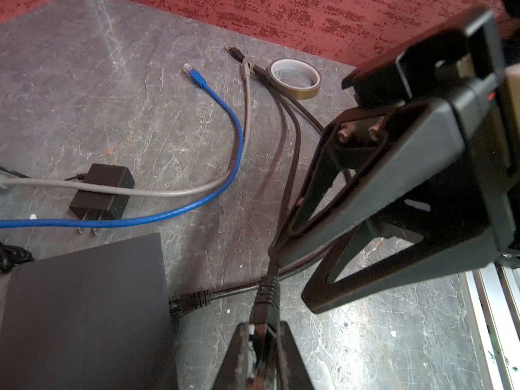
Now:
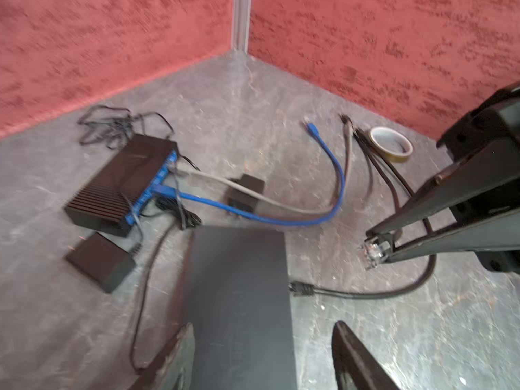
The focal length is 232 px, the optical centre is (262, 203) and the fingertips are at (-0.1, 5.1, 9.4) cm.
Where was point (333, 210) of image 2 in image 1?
[231, 175]
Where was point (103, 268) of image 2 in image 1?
out of view
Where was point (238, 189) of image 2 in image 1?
[89, 189]
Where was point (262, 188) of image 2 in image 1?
[131, 177]
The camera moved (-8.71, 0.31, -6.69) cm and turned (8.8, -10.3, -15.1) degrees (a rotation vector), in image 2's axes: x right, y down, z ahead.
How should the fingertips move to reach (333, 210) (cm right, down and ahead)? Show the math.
Match in image 1: (231, 175)
Lens distortion: small
Corrected for the turn = (231, 175) rotated by (-8.8, 10.3, 15.1) degrees = (276, 209)
Parallax in x = 276 − 333 = -57 px
Pixels from centre = 276 − 262 = 14 px
Depth = (focal length × move right − pixels from centre × move ahead) / parallax = (232 × (-8.71) − 14 × (-6.69)) / (-57) = (-2020.72 − (-93.66)) / (-57) = -1927.06 / (-57) = 33.8 cm
Right of the camera = (x − centre x) × depth / focal length = (333 − 262) × 33.8 / 232 = 10.3 cm
Down from the camera = (y − centre y) × depth / focal length = (210 − 203) × 33.8 / 232 = 1.0 cm
From the fingertips = (right, down, depth) − fingertips = (10.3, 1.0, 33.8) − (-0.1, 5.1, 9.4) = (10.4, -4.1, 24.4) cm
Would the fingertips close on that exact spot? no
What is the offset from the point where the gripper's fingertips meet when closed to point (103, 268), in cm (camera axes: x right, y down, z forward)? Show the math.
Match in image 1: out of view, so can't triangulate
Depth ≈ 21.9 cm
Right of the camera ≈ -15.0 cm
Down from the camera ≈ 5.8 cm
From the fingertips = (right, down, depth) − fingertips = (-15.0, 5.8, 21.9) − (-0.1, 5.1, 9.4) = (-14.9, 0.7, 12.5) cm
Would the fingertips close on that exact spot? no
